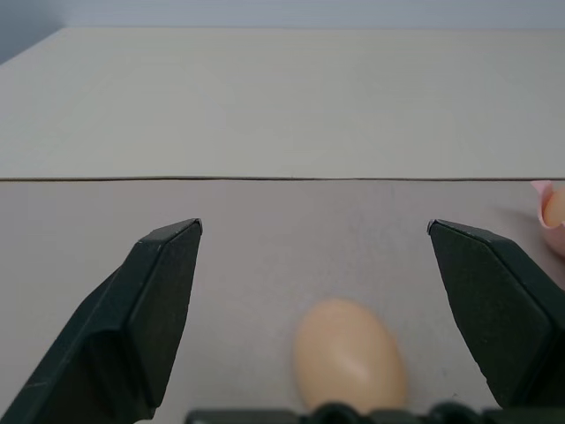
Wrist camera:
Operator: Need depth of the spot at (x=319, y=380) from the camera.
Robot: 12.3 cm
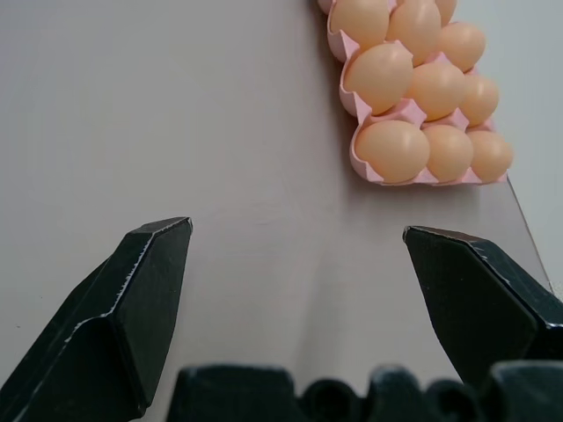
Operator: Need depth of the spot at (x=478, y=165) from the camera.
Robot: 24.3 cm
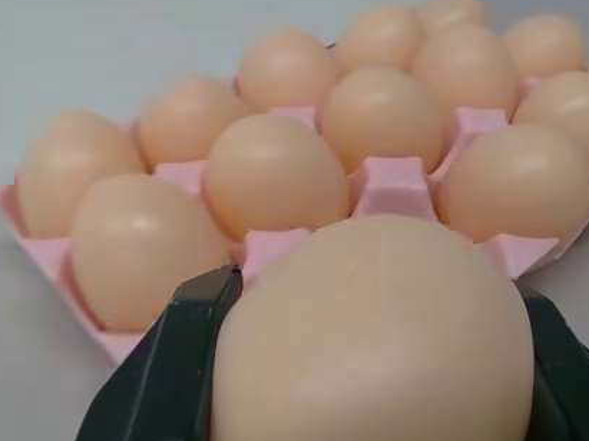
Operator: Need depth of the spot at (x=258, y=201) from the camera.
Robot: 15.0 cm
